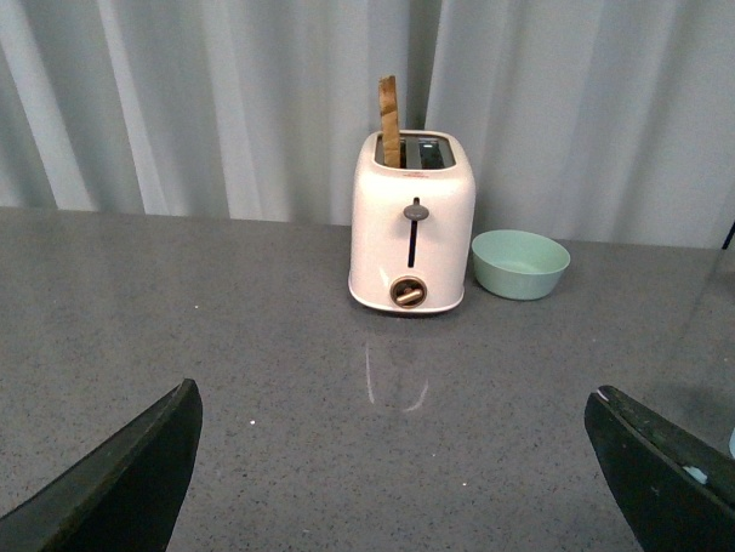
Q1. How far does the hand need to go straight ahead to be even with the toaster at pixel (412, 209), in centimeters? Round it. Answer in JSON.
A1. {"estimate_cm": 37}

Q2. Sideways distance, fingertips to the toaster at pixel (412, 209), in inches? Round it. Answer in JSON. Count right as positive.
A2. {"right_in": 2}

